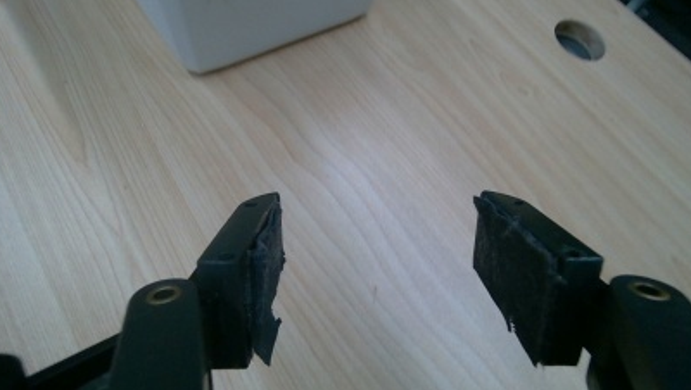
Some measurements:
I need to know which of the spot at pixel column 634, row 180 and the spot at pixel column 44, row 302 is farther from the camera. spot at pixel column 634, row 180
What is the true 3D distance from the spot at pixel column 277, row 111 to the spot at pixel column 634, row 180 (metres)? 0.267
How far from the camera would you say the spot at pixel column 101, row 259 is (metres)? 0.200
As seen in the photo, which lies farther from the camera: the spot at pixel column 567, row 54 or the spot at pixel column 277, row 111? spot at pixel column 567, row 54
